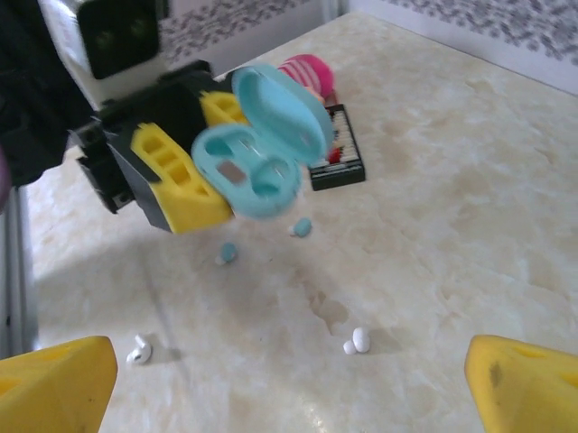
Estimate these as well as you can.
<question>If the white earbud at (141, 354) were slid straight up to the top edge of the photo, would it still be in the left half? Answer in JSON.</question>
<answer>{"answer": "yes"}</answer>
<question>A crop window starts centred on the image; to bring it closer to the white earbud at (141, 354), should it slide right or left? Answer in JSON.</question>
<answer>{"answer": "left"}</answer>
